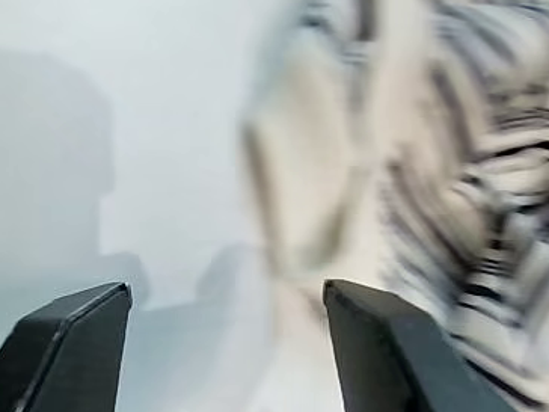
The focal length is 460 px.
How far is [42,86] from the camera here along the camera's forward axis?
109 mm

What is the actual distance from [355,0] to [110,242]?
11.2 cm

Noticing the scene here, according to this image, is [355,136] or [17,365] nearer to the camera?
[17,365]

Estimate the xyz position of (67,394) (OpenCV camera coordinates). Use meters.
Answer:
(-0.031, 0.028, 0.064)

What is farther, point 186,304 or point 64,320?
point 186,304

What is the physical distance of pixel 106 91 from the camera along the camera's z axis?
0.118 metres

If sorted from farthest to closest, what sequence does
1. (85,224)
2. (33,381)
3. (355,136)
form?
(355,136) > (85,224) > (33,381)

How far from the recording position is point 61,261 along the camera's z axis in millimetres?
101

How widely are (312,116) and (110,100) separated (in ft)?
0.194

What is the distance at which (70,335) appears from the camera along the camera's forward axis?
66 millimetres

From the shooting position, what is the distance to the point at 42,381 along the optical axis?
58mm

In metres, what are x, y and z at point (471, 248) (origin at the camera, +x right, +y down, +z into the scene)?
(0.072, 0.016, 0.175)

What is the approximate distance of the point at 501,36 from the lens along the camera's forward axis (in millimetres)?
185

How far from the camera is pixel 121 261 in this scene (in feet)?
0.360

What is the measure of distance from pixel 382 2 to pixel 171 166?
9.5 cm

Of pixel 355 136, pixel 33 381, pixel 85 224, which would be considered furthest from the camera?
pixel 355 136

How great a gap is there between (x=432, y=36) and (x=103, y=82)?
0.117 m

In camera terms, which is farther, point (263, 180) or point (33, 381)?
point (263, 180)

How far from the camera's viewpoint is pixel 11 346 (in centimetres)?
6.3

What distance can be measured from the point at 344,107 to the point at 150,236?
0.073 m

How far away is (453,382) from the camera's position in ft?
0.199

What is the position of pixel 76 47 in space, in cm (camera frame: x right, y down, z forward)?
(-5.0, -3.9, 11.7)
